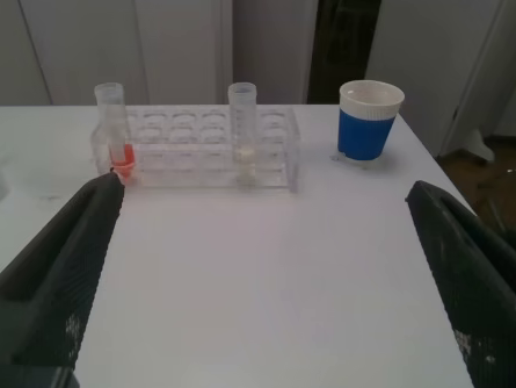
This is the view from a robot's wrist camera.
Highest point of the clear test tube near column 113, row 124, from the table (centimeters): 12
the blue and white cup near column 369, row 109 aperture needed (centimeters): 6
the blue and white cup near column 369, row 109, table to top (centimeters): 9
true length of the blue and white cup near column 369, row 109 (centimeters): 10
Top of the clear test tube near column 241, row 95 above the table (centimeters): 12
